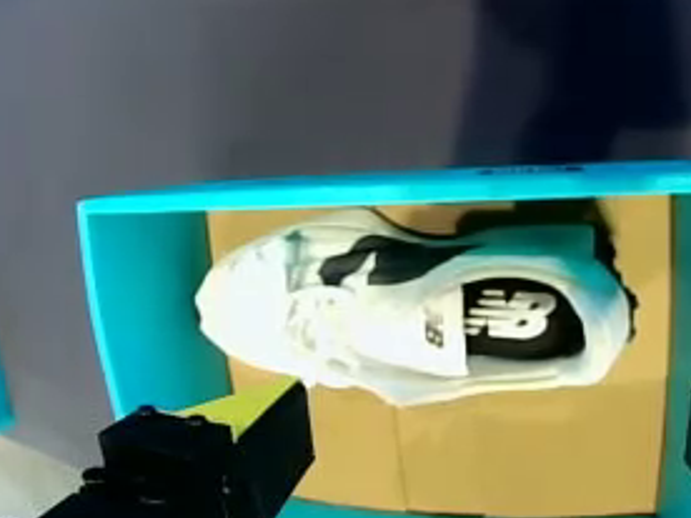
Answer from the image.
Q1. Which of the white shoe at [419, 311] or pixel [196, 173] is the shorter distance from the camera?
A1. The white shoe at [419, 311]

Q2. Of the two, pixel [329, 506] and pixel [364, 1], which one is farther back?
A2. Pixel [329, 506]

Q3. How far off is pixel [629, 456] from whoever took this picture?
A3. 13.7 in

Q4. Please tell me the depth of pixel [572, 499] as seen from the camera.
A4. 14.6 in

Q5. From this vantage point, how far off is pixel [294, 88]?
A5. 15.1 in

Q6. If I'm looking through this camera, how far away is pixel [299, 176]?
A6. 15.5 in

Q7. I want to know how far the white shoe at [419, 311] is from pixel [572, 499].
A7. 9.3 in

